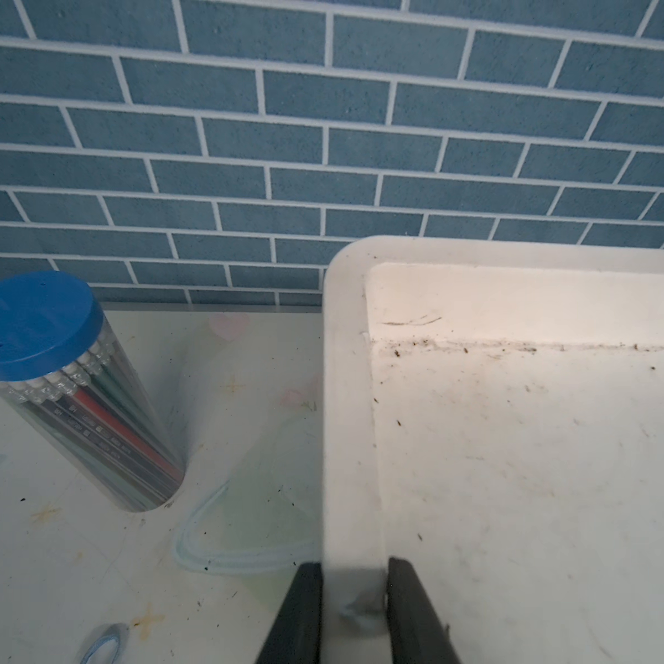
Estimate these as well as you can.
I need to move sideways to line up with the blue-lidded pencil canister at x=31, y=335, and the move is 6.7in to the left.
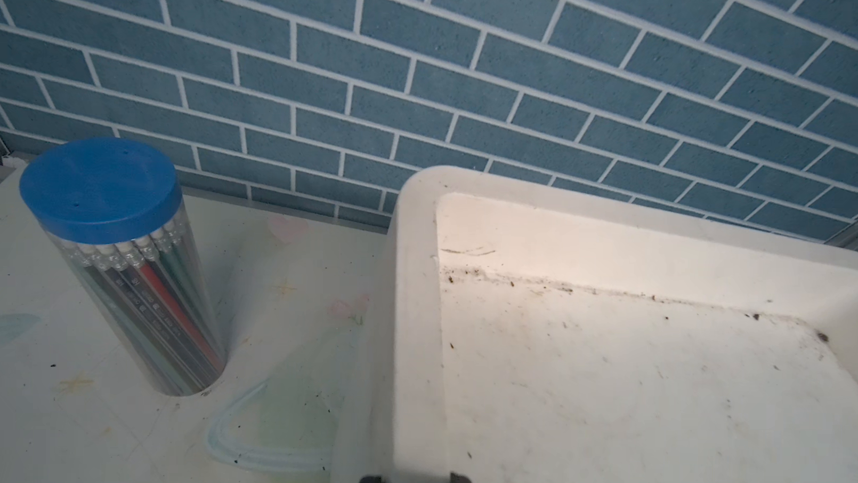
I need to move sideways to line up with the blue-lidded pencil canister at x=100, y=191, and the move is 6.5in to the left.
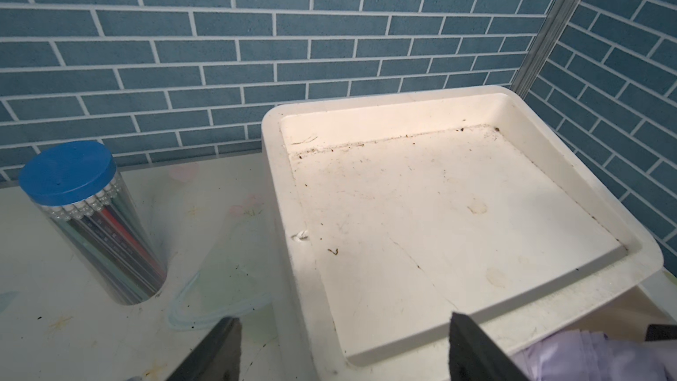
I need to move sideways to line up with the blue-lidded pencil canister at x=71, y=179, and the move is 9.5in to the left.
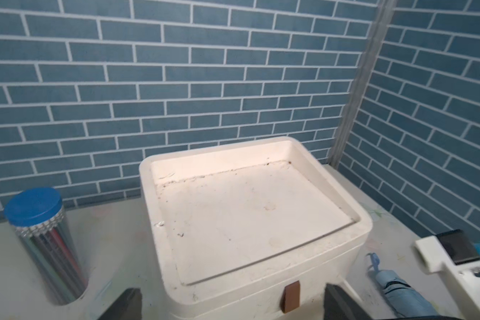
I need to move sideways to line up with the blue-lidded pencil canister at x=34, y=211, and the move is 10.9in to the left.
